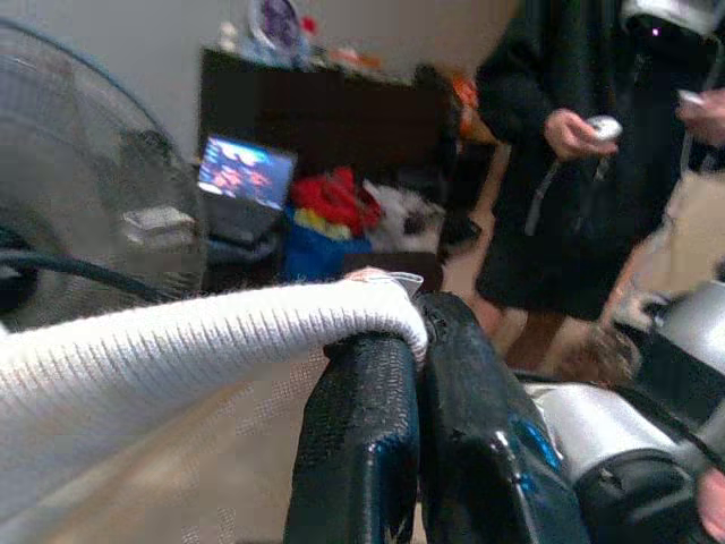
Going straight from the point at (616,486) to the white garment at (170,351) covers 24 cm.
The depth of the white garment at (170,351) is 7 cm.
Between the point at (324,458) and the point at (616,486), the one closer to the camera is the point at (324,458).
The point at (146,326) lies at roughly 7 cm from the camera.
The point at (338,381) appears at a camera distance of 6 cm.
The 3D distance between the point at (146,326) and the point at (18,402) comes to 2 cm.
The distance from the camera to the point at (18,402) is 6 cm.
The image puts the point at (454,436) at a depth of 6 cm.
